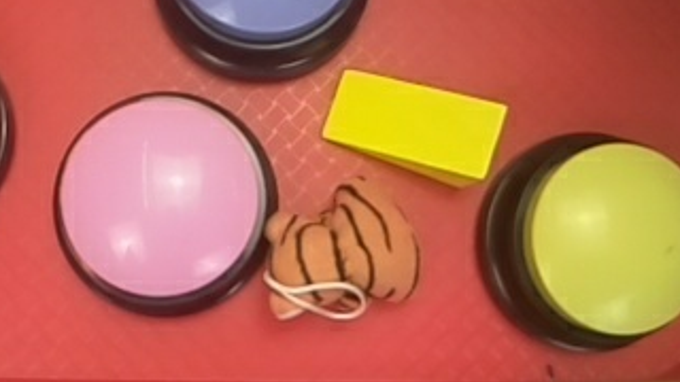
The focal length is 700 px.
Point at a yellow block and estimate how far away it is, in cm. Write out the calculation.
Location: (417, 128)
Edges: (330, 107), (495, 148)
Span in pixels = √((495 − 330)² + (148 − 107)²) = 170 px
Physical span ≈ 6.7 cm
Depth = focal length × physical span / span in pixels = 700 × 6.7 / 170 = 27.6 cm
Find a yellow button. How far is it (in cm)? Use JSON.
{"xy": [615, 238], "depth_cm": 25.9}
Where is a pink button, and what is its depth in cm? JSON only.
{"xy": [166, 196], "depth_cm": 26.1}
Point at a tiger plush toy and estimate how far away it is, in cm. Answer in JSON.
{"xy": [343, 249], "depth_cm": 25.9}
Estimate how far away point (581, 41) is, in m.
0.30
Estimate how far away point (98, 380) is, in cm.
29.8
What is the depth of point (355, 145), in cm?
28.5
